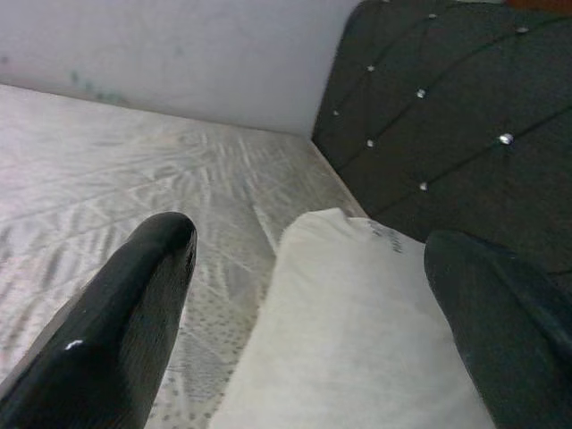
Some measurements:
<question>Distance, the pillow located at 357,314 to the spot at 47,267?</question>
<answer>49.0 cm.</answer>
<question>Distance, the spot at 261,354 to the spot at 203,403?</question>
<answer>11.9 cm.</answer>
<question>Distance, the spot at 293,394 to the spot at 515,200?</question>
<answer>50.0 cm.</answer>
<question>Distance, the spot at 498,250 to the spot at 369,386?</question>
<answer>34.0 cm.</answer>
